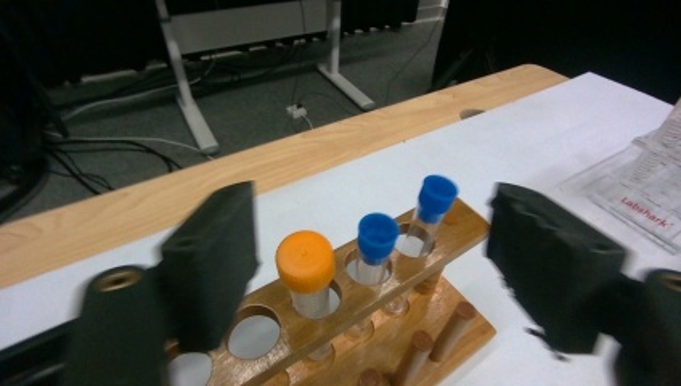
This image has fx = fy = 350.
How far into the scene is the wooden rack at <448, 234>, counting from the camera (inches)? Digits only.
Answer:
7.4
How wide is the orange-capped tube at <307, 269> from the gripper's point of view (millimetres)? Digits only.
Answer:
19
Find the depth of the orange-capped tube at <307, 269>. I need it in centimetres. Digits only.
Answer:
12.0
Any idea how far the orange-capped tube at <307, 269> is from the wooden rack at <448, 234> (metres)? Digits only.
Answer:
0.098
